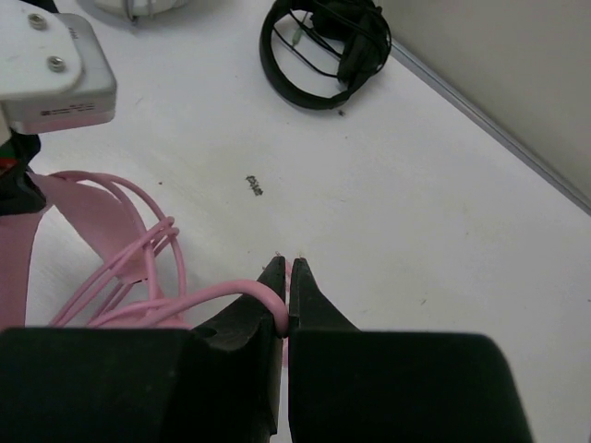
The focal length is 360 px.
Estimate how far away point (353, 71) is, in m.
0.48
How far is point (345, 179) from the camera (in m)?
0.49
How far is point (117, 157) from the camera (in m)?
0.42
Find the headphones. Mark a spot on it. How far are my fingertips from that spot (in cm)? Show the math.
Where the fingertips would meet: pixel (289, 265), depth ≈ 14.9 cm
Headphones: pixel (352, 22), depth ≈ 46.2 cm
Ahead = object depth − fingertip depth = 46.2 − 14.9 = 31.3 cm
Right of the fingertips ≈ 6.8 cm
Down from the fingertips ≈ -27.1 cm
Distance = √(ahead² + right² + down²) = √(31.3² + 6.8² + (-27.1)²) = 42.0 cm
